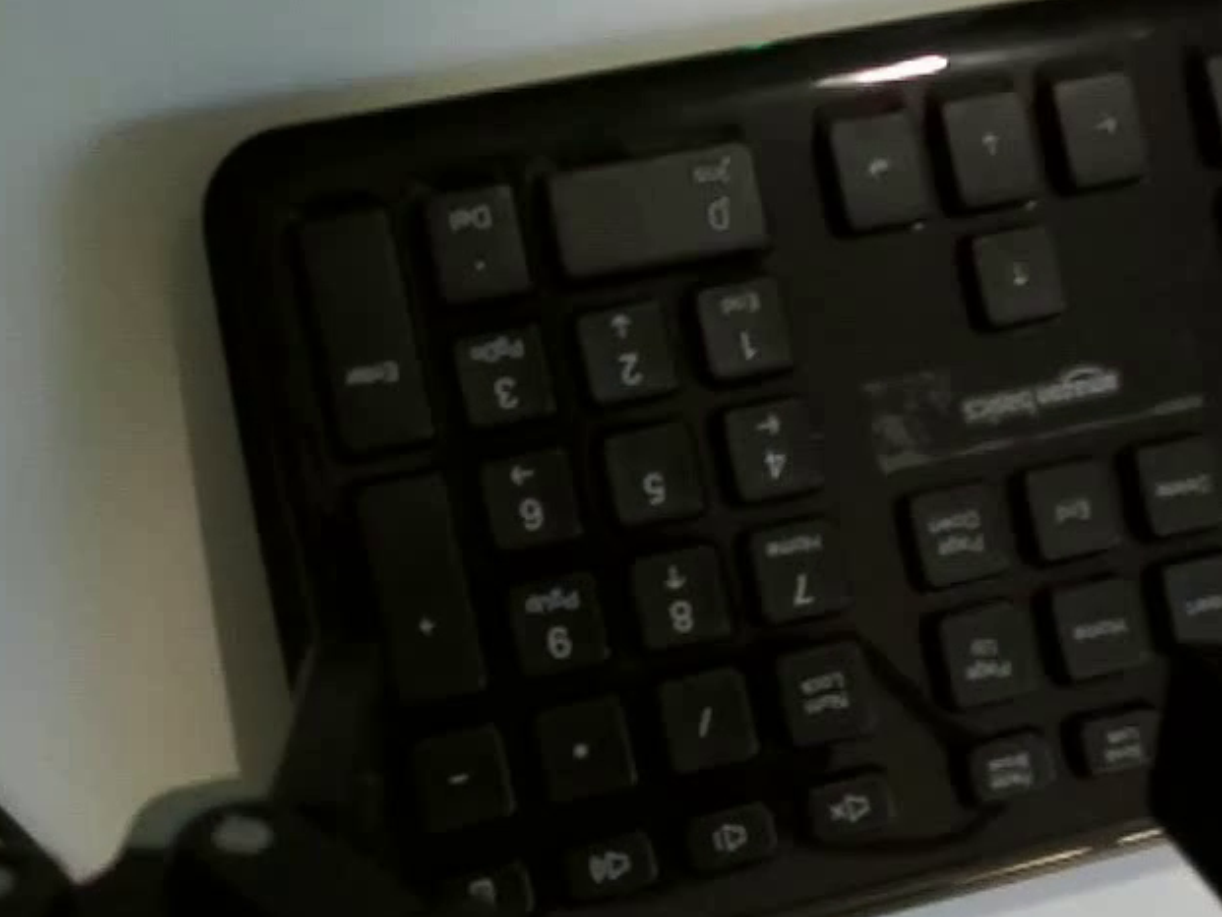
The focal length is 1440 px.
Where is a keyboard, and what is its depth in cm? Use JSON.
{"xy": [849, 378], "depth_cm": 22.6}
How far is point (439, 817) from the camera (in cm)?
21.4
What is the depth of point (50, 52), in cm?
22.4
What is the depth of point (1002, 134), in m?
0.228
